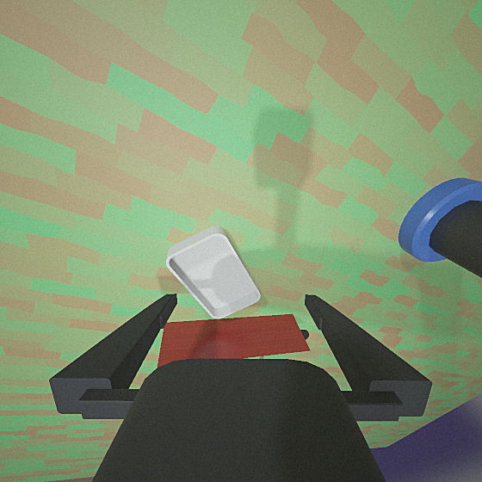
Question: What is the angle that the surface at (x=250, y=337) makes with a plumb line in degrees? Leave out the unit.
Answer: 0

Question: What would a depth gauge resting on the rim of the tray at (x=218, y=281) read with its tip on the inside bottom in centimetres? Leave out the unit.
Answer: 1.2

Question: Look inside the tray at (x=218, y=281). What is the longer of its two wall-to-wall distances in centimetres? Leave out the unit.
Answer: 9.1

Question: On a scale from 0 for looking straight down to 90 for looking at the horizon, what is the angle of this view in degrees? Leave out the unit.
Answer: 32

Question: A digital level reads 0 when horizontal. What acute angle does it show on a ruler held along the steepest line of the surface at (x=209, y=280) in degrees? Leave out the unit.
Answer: 0

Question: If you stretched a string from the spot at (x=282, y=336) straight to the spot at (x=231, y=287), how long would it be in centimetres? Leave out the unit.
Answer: 8.3

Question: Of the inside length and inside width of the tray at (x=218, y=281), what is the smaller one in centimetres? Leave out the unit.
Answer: 5.3

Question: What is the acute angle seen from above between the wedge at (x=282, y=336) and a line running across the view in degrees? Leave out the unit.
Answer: 7

